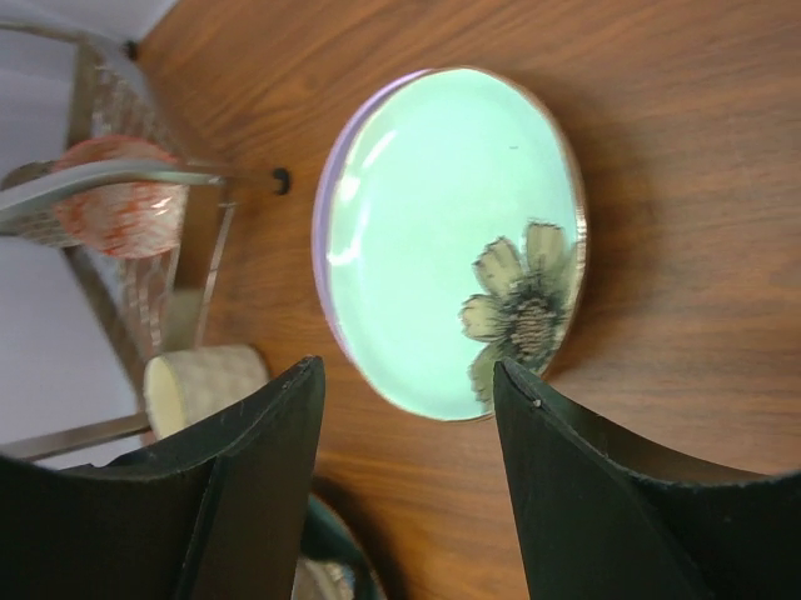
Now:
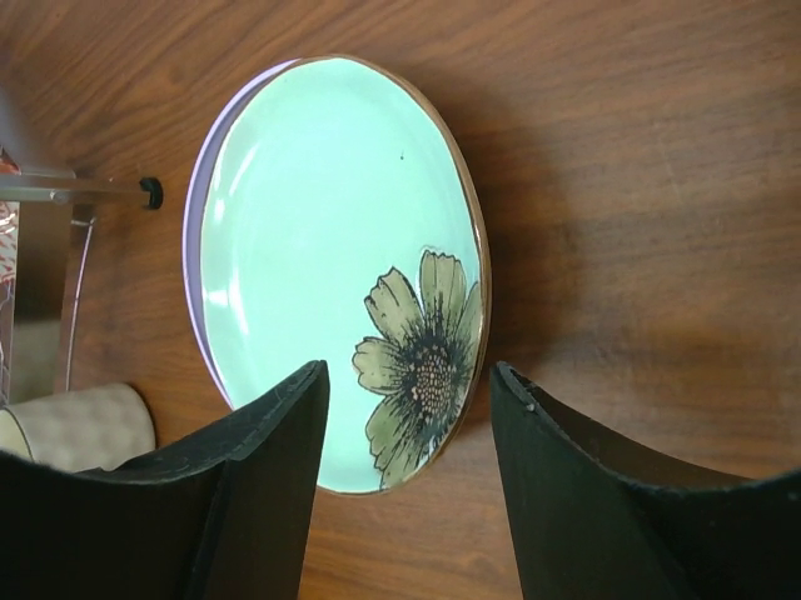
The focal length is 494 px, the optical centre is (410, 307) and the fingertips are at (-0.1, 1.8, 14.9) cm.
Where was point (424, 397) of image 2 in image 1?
[523, 341]
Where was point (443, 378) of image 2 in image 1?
[542, 323]
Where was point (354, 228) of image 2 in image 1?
[467, 205]
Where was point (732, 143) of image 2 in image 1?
[794, 133]
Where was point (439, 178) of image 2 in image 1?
[546, 162]
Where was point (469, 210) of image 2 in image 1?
[573, 187]
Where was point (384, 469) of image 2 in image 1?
[487, 400]
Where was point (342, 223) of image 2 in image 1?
[456, 201]
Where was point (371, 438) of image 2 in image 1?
[474, 377]
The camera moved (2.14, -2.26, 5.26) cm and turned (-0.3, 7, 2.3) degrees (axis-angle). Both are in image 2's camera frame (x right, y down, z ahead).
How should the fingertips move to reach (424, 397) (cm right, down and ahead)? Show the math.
Same point in image 1: (523, 341)
Lens distortion: small
Without the rotation = (523, 341) rotated by (0.3, -7, -2.3) degrees = (462, 334)
Parallax in y = 334 - 397 = -63 px
Pixels from centre = 334 - 307 = 27 px
Depth = (focal length × move down - pixels from centre × move ahead) / parallax = (494 × (-2.26) - 27 × 5.26) / (-63) = (-1116.44 - 142.02) / (-63) = -1258.46 / (-63) = 20.0 cm
Right of the camera = (x - centre x) × depth / focal length = (424 - 410) × 20.0 / 494 = 0.6 cm
Down from the camera = (y - centre y) × depth / focal length = (397 - 307) × 20.0 / 494 = 3.6 cm
From the fingertips = (right, down, depth) - fingertips = (0.6, 3.6, 20.0) - (-0.1, 1.8, 14.9) = (0.7, 1.8, 5.1) cm
If I closed now, would that point be between the fingertips? no
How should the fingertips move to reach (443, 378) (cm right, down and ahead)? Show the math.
Same point in image 1: (542, 323)
Lens distortion: small
Without the rotation = (542, 323) rotated by (0.3, -7, -2.3) degrees = (480, 316)
Parallax in y = 316 - 378 = -62 px
Pixels from centre = 316 - 307 = 9 px
Depth = (focal length × move down - pixels from centre × move ahead) / parallax = (494 × (-2.26) - 9 × 5.26) / (-62) = (-1116.44 - 47.34) / (-62) = -1163.78 / (-62) = 18.8 cm
Right of the camera = (x - centre x) × depth / focal length = (443 - 410) × 18.8 / 494 = 1.3 cm
Down from the camera = (y - centre y) × depth / focal length = (378 - 307) × 18.8 / 494 = 2.7 cm
From the fingertips = (right, down, depth) - fingertips = (1.3, 2.7, 18.8) - (-0.1, 1.8, 14.9) = (1.4, 0.9, 3.9) cm
If I closed now, would that point be between the fingertips? no
